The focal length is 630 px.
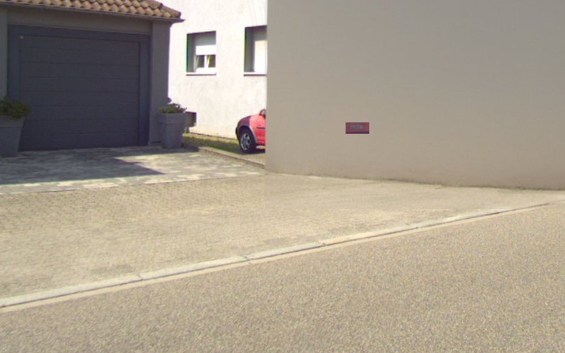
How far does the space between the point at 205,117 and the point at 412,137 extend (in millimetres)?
6368

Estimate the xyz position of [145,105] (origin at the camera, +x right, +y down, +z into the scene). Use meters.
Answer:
(-3.05, -1.54, 14.35)

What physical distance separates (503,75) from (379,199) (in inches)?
538

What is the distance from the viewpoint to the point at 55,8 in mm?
12621

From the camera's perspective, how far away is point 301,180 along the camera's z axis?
10.5 metres

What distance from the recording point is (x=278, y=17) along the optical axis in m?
16.3

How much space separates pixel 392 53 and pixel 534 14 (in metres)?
7.79

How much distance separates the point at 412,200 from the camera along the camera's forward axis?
906cm

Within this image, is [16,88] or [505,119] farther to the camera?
[505,119]

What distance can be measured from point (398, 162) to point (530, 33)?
11.6 m

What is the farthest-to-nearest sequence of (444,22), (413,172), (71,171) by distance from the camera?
(444,22), (413,172), (71,171)

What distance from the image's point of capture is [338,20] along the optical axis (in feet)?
52.5

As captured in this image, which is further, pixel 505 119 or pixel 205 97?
pixel 205 97

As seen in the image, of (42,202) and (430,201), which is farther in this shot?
(430,201)

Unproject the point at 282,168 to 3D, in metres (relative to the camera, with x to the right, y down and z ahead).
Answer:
(0.01, -0.14, 11.41)

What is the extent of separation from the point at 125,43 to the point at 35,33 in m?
1.88

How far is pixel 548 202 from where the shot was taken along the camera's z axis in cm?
931

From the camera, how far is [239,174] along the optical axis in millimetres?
10954

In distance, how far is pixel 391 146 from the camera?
52.0ft

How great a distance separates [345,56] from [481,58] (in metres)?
5.76

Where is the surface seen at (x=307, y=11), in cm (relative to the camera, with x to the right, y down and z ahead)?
(61, -392, 1537)

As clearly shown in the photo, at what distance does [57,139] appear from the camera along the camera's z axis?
1337 cm

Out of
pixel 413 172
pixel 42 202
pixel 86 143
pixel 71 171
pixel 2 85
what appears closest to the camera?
pixel 42 202
